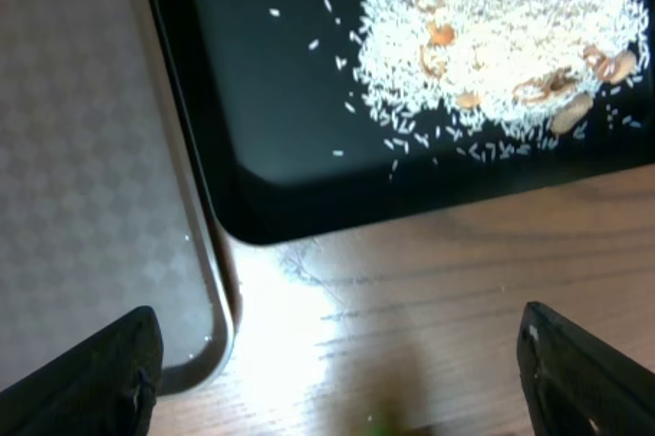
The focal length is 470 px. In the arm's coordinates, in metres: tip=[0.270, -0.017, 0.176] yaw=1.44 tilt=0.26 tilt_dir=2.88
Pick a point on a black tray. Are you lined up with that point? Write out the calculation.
Black tray: pixel (263, 89)
Spot straight below the gripper: (321, 182)
Error right in the image ≈ -0.033 m
Error up in the image ≈ 0.055 m
Image right, in the arm's axes = (cos(yaw), sin(yaw)) = (cos(1.44), sin(1.44)) = (0.130, 0.991)
Image up, in the arm's axes = (-sin(yaw), cos(yaw)) = (-0.991, 0.130)
Move = error right * image right + error up * image up = -0.033 * (0.130, 0.991) + 0.055 * (-0.991, 0.130) = (-0.059, -0.026) m
Target = tip + move = (0.270, -0.017) + (-0.059, -0.026) = (0.211, -0.043) m
Distance to move = sqrt((-0.059)^2 + (-0.026)^2) = 0.064 m
Lined up (within 0.02 m)? 0.064 >= 0.02, so no
